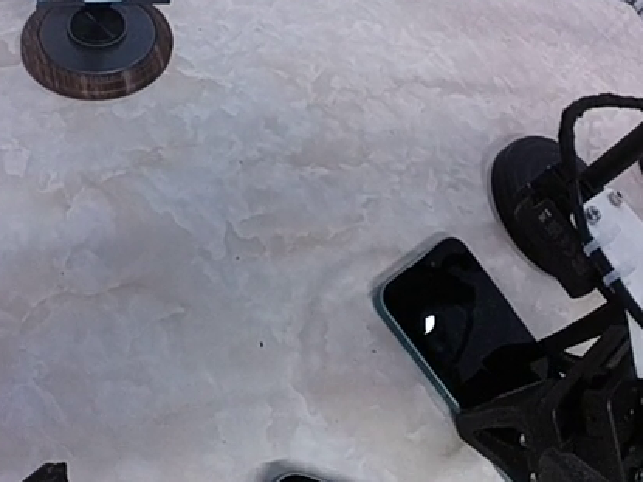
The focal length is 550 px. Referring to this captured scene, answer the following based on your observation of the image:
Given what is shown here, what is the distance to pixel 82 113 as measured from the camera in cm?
27.3

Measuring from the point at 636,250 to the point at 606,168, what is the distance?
0.144 meters

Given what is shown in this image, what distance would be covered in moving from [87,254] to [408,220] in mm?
180

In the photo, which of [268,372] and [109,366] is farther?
[268,372]

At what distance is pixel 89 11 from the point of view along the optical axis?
0.285m

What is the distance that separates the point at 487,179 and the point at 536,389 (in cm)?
17.8

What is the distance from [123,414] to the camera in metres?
0.217

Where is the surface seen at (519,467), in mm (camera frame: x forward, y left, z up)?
(237, -96, -109)

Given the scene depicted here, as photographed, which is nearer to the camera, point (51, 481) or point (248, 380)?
point (51, 481)

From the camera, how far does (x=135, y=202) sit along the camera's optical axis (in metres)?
0.263

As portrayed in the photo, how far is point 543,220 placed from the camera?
217 millimetres

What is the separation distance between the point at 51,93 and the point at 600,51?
547 millimetres

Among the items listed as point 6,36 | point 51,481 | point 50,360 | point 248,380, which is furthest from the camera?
point 6,36

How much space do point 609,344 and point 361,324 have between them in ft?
0.406

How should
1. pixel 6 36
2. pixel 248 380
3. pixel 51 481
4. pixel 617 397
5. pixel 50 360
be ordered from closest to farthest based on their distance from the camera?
pixel 51 481, pixel 617 397, pixel 50 360, pixel 248 380, pixel 6 36

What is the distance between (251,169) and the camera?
0.296 m

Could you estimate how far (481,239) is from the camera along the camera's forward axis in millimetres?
335

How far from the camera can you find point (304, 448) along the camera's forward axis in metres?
0.239

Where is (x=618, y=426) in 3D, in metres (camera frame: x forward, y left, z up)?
(0.180, -0.114, -0.071)

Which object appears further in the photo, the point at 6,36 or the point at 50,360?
the point at 6,36

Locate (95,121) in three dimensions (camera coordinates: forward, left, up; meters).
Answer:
(0.274, 0.122, 0.064)

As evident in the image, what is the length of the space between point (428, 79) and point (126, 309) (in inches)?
10.66

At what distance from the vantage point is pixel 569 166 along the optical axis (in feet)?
0.681
